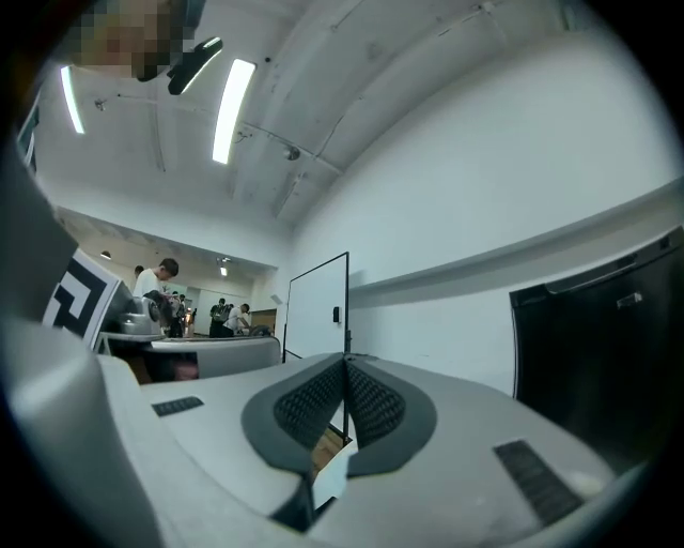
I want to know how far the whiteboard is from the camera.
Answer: 1.32 metres
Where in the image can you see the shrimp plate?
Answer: not in view
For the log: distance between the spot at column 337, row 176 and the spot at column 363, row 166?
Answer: 0.57 metres
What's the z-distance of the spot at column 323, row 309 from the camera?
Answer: 1.27 metres
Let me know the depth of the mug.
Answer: not in view
